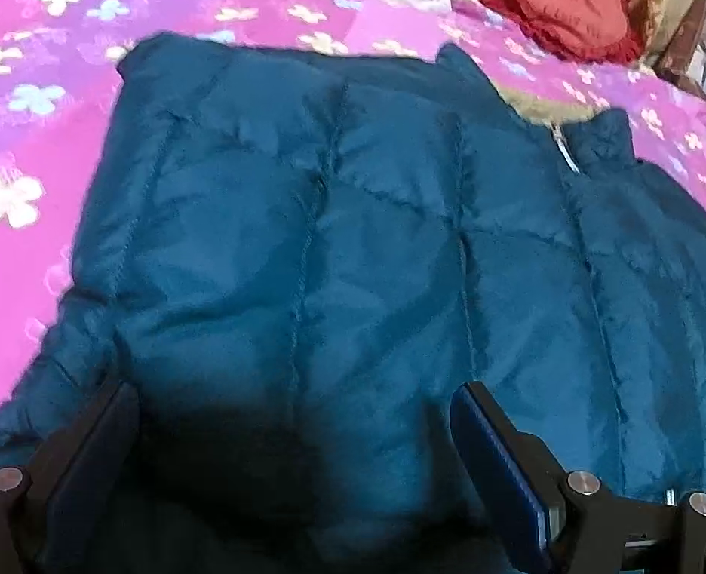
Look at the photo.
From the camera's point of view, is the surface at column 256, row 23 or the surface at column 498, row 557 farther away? My answer is the surface at column 256, row 23.
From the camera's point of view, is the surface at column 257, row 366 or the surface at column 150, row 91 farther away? My answer is the surface at column 150, row 91.
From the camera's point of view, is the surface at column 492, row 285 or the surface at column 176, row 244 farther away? My answer is the surface at column 492, row 285.
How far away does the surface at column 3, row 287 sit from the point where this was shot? I'd say 14.7 centimetres.
